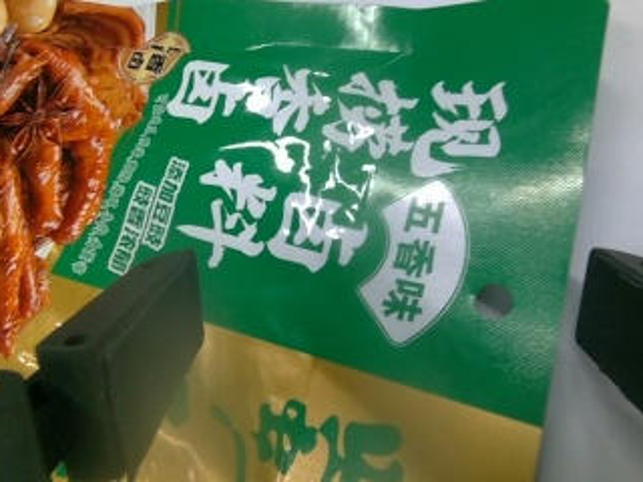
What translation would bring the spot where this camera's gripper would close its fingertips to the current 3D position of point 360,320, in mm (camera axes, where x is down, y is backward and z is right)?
(13, 7, -6)

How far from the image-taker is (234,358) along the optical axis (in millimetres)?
112

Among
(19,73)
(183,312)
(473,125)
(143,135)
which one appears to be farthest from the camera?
(19,73)

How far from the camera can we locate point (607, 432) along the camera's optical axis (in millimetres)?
89

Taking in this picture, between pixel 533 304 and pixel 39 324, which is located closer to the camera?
pixel 533 304

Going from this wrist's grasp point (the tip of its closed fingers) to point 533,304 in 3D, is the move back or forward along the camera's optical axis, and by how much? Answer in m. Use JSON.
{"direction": "back", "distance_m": 0.021}

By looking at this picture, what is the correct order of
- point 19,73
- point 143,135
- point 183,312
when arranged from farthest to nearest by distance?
point 19,73, point 143,135, point 183,312

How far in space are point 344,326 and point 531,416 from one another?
0.145 feet

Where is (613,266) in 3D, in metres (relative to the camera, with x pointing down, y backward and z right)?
(0.005, -0.075, 0.053)

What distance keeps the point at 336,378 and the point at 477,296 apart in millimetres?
38

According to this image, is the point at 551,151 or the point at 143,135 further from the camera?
the point at 143,135

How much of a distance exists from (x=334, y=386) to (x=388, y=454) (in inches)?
0.75

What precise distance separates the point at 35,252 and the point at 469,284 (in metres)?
0.123

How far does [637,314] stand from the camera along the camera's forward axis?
70 mm

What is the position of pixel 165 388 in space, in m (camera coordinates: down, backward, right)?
(0.026, -0.080, -0.028)

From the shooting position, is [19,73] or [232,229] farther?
[19,73]

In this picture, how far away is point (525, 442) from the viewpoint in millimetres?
82

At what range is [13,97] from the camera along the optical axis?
161mm

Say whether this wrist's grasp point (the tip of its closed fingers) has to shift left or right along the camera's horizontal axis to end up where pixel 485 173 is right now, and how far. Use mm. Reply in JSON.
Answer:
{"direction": "right", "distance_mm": 24}

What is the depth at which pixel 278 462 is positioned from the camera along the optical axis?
102 mm

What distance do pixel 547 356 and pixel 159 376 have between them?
0.075 m

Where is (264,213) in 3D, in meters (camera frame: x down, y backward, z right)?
(-0.007, -0.120, -0.015)

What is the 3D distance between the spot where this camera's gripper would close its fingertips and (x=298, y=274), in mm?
22

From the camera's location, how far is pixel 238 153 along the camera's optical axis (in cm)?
12.7

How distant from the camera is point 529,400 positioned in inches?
3.33

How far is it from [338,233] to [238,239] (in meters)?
0.028

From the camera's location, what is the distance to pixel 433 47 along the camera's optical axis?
4.75 inches
